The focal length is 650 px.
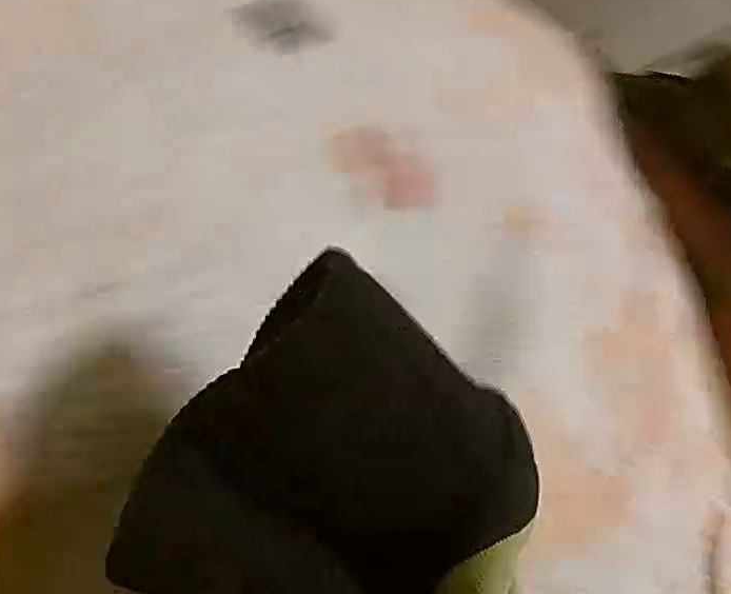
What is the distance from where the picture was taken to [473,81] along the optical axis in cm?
38.8

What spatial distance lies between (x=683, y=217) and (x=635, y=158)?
0.316ft

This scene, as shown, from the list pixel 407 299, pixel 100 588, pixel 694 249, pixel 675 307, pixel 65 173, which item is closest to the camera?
pixel 100 588

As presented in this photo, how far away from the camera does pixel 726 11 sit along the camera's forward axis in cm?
252.8

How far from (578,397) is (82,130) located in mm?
262

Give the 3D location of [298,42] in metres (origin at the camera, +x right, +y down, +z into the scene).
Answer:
(-0.028, -0.104, 0.247)

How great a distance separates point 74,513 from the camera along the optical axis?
4.44 inches

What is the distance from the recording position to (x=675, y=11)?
8.707ft

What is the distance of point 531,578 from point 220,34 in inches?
9.00

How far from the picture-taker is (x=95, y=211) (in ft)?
0.48

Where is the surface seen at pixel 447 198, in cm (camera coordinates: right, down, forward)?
(3.6, -4.5, 28.6)

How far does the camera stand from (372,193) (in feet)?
0.80

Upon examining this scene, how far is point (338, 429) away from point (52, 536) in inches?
2.77

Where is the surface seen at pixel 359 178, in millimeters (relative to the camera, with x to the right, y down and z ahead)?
(-2, -45, 240)

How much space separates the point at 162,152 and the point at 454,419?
0.13 m

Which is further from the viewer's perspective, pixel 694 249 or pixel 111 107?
pixel 694 249

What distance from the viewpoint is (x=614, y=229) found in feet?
1.67

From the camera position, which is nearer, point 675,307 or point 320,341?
point 320,341

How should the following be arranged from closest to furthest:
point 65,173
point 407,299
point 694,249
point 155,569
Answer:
point 155,569 < point 65,173 < point 407,299 < point 694,249

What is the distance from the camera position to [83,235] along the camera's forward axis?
0.14m

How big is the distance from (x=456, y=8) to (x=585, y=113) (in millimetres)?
247

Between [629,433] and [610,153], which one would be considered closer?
[629,433]

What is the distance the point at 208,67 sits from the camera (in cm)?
19.9
